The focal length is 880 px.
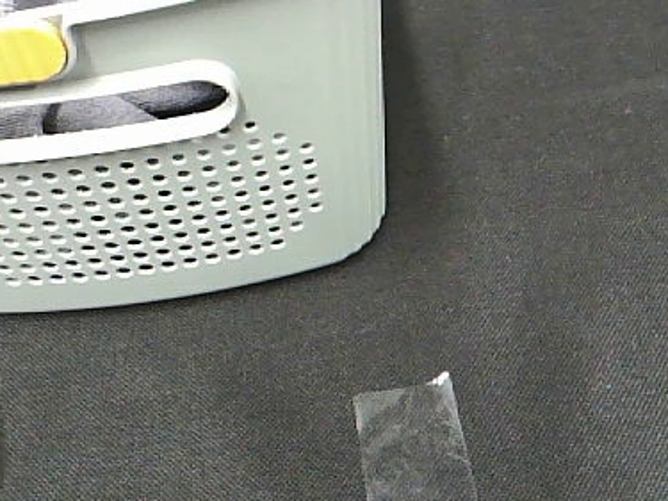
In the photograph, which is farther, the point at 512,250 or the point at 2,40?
the point at 512,250

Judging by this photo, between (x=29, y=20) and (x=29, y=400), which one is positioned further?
(x=29, y=400)

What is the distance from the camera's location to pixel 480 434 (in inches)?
15.23

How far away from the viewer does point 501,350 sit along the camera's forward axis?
1.342ft

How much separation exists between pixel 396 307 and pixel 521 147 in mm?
123

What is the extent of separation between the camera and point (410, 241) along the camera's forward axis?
45.0cm

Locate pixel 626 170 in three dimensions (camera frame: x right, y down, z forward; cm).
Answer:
(15.5, -4.3, 46.4)

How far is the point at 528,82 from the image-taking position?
1.670 ft

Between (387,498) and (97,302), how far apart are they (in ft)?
0.54

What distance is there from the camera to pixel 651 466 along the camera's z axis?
14.67 inches

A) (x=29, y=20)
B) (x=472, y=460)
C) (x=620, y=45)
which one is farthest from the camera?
(x=620, y=45)

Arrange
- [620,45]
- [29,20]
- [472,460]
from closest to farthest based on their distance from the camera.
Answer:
[29,20] → [472,460] → [620,45]

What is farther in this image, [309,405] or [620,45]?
[620,45]

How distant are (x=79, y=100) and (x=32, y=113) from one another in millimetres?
27

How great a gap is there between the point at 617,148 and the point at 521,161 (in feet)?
0.17

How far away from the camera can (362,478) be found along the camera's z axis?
38.0cm

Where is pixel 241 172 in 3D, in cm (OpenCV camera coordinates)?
(-3.8, -3.2, 36.1)

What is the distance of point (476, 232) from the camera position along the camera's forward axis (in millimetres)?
449

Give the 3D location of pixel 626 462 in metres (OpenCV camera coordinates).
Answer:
(0.121, 0.087, 0.374)

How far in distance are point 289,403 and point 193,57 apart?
0.17 metres

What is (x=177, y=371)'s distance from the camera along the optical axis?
418 mm

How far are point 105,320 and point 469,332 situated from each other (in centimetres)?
17.7

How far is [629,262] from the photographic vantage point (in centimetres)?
43.0
